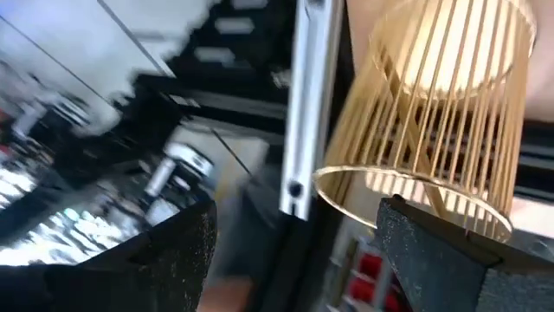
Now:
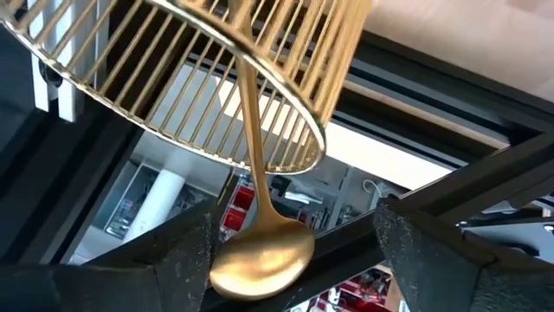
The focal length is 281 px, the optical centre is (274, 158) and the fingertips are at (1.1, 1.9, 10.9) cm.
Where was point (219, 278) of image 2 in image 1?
out of view
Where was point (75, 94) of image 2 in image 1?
[308, 202]
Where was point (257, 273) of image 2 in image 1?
out of view
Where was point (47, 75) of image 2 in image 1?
[290, 192]
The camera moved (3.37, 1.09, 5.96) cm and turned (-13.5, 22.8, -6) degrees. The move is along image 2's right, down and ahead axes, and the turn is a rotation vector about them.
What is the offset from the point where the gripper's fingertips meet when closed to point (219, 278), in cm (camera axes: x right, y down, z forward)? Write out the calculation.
Same point in image 1: out of view, so can't triangulate
Depth ≈ 9.9 cm
Right of the camera = (x - centre x) · depth / focal length = (219 - 274) · 9.9 / 281 = -1.9 cm
Down from the camera = (y - centre y) · depth / focal length = (278 - 158) · 9.9 / 281 = 4.2 cm
From the fingertips = (right, down, depth) - fingertips = (-1.9, 4.2, 9.9) - (1.1, 1.9, 10.9) = (-3.0, 2.3, -1.0) cm
Between the fingers? no
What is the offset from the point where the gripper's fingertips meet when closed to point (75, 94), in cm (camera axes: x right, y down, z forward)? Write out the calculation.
Same point in image 1: (308, 202)
Lens distortion: small
Without the rotation = (308, 202) rotated by (13.5, -22.8, 6) degrees = (192, 132)
Disparity in x = 192 - 75 = 117 px
Pixels from centre = 192 - 274 = -82 px
Depth = (focal length · move right - pixels from centre · move ahead) / disparity = (281 · 3.37 - (-82) · 5.96) / 117 = (946.97 - (-488.72)) / 117 = 1435.69 / 117 = 12.3 cm
Right of the camera = (x - centre x) · depth / focal length = (75 - 274) · 12.3 / 281 = -8.7 cm
Down from the camera = (y - centre y) · depth / focal length = (94 - 158) · 12.3 / 281 = -2.8 cm
From the fingertips = (right, down, depth) - fingertips = (-8.7, -2.8, 12.3) - (1.1, 1.9, 10.9) = (-9.8, -4.7, 1.4) cm
Between the fingers? no
